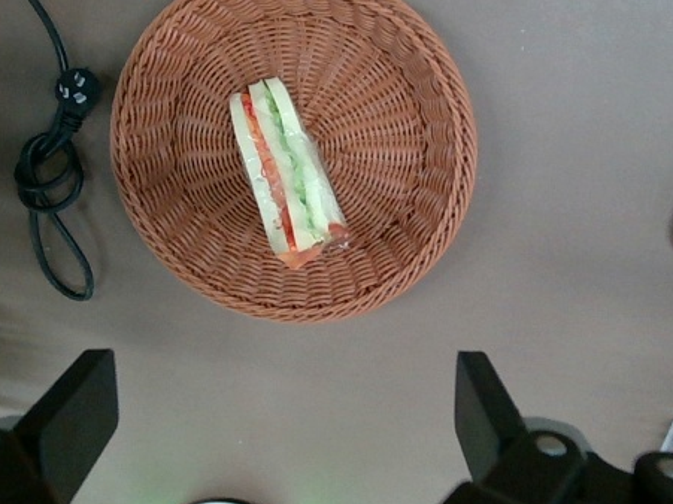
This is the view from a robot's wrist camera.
[request] Hey, can you tell whether the basket at (375, 82) is left or right of the gripper in this picture?
[reply] Right
[request] In this gripper-camera shot, is the sandwich positioned within 0.5 m of the fingertips, measured point to point?
[reply] Yes
[request] Which direction in the image, down or up, should the sandwich be moved toward the basket at (375, 82)?
[reply] Up
